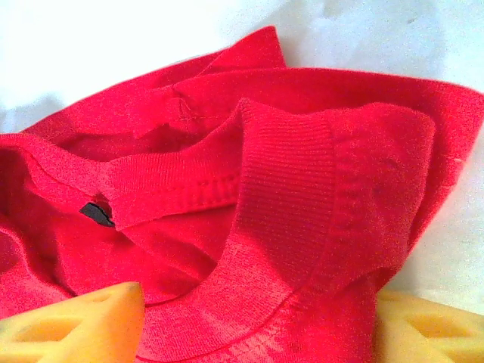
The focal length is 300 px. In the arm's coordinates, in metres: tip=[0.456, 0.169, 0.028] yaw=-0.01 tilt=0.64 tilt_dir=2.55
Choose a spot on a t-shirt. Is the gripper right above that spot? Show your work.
T-shirt: pixel (262, 190)
Spot straight below the gripper: (244, 297)
Gap right in the image ≈ 0.013 m
Gap up in the image ≈ 0.036 m
Image right, in the arm's axes = (cos(yaw), sin(yaw)) = (cos(-0.01), sin(-0.01)) = (1.000, -0.010)
Image up, in the arm's axes = (-sin(yaw), cos(yaw)) = (0.010, 1.000)
Move = gap right × image right + gap up × image up = 0.013 × (1.000, -0.010) + 0.036 × (0.010, 1.000) = (0.013, 0.036) m
New position = tip + move = (0.456, 0.169) + (0.013, 0.036) = (0.469, 0.205) m
Length of the move = √(0.013² + 0.036²) = 0.038 m
Lined up (within 0.02 m)? 0.038 ≥ 0.02, so no
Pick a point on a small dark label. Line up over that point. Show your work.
Small dark label: pixel (91, 209)
Spot straight below the gripper: (244, 297)
Gap right in the image ≈ -0.066 m
Gap up in the image ≈ 0.022 m
Image right, in the arm's axes = (cos(yaw), sin(yaw)) = (cos(-0.01), sin(-0.01)) = (1.000, -0.010)
Image up, in the arm's axes = (-sin(yaw), cos(yaw)) = (0.010, 1.000)
Move = gap right × image right + gap up × image up = -0.066 × (1.000, -0.010) + 0.022 × (0.010, 1.000) = (-0.066, 0.023) m
New position = tip + move = (0.456, 0.169) + (-0.066, 0.023) = (0.390, 0.192) m
Length of the move = √((-0.066)² + 0.023²) = 0.070 m
Lined up already (within 0.02 m)? 0.070 ≥ 0.02, so no
